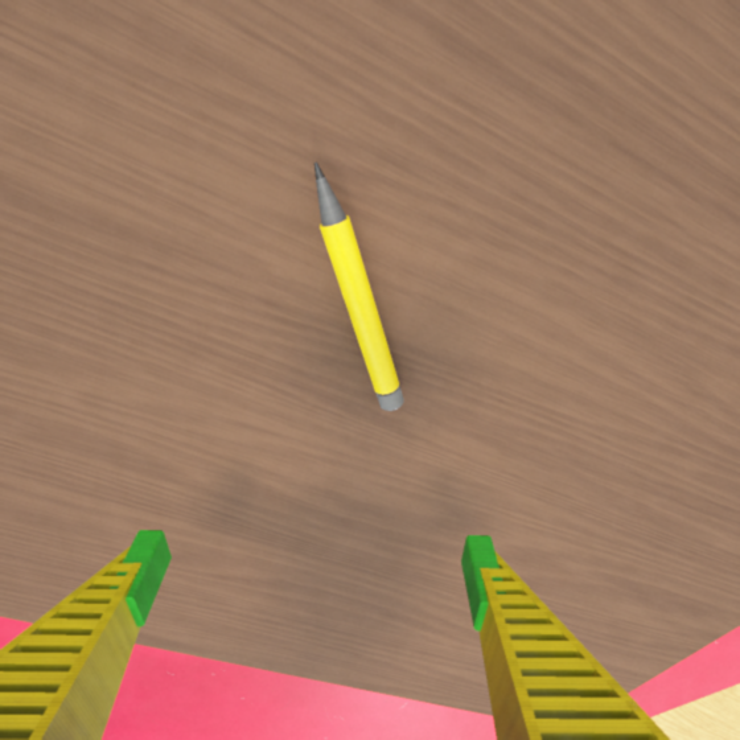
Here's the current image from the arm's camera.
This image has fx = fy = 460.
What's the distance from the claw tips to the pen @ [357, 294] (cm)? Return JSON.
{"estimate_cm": 7.6}
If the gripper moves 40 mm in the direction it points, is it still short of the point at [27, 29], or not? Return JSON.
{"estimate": true}
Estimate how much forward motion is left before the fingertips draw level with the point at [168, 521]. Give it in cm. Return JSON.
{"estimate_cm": 7.1}
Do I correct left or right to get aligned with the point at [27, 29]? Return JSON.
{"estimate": "left"}
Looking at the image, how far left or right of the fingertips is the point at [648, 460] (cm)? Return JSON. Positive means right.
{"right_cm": 13.5}
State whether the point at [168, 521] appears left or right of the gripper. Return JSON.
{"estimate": "left"}
